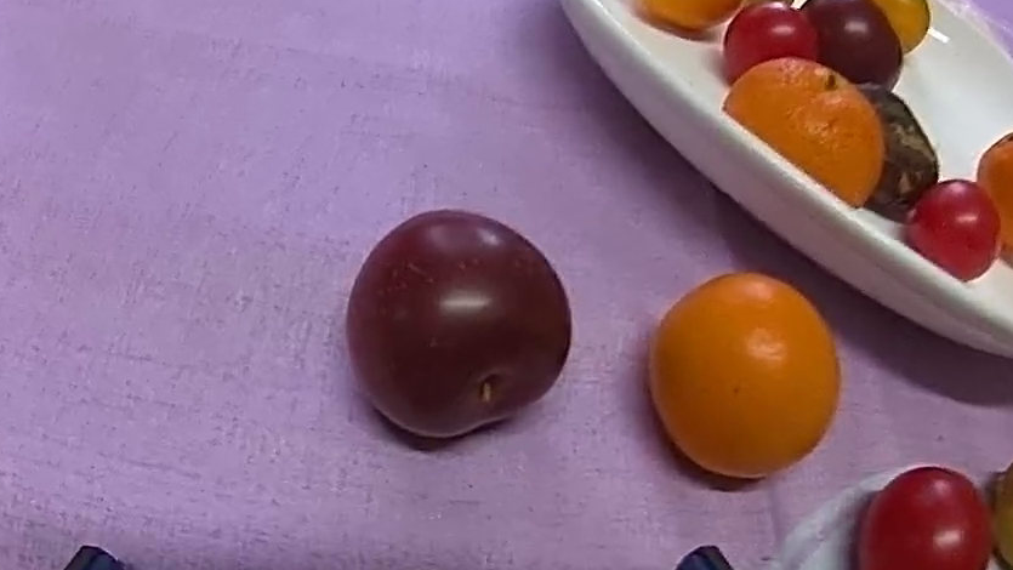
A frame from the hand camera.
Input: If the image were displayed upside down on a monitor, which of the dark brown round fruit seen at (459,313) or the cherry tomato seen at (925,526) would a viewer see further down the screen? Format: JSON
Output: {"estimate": "the dark brown round fruit"}
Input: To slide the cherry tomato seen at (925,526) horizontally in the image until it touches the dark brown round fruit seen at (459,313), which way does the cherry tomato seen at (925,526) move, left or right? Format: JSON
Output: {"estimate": "left"}
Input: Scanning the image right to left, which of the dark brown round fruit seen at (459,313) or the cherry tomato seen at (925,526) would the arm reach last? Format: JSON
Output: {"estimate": "the dark brown round fruit"}
